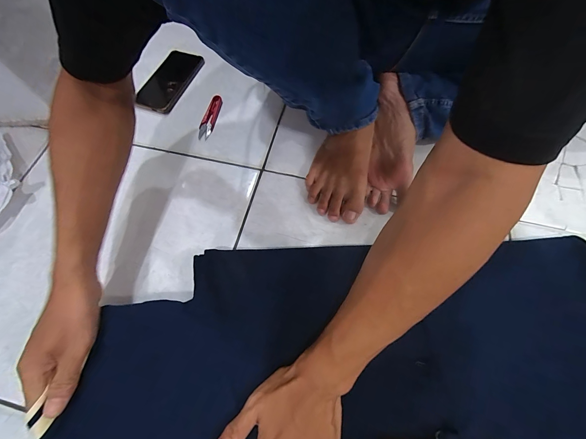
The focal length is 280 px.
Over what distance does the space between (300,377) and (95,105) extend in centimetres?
37.4

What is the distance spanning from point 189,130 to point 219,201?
0.164m

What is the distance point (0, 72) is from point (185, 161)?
1.158 feet

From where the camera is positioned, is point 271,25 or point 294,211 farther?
point 294,211

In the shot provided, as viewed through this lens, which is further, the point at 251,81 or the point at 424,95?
the point at 251,81

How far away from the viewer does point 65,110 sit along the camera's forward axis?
0.303 metres

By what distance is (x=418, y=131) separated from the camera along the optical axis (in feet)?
1.455

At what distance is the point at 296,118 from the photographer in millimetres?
517

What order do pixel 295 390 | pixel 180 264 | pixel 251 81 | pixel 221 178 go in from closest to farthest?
pixel 295 390 < pixel 180 264 < pixel 221 178 < pixel 251 81

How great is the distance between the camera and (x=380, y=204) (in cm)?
43.5

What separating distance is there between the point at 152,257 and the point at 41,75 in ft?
1.196

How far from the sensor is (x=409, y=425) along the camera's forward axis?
0.925 feet

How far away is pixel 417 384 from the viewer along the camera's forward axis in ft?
0.986

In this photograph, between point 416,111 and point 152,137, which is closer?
point 416,111

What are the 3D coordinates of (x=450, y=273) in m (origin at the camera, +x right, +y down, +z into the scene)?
(0.121, 0.041, 0.212)

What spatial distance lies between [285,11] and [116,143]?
253 mm

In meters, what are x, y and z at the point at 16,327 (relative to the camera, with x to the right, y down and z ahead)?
(-0.372, 0.146, 0.368)

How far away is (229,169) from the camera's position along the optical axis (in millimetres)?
475

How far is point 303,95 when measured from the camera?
303mm

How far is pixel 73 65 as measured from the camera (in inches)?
11.44

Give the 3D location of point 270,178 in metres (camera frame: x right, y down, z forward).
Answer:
(-0.038, -0.070, 0.461)

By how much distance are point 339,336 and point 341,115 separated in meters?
0.279

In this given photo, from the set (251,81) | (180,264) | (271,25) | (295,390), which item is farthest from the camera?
(251,81)
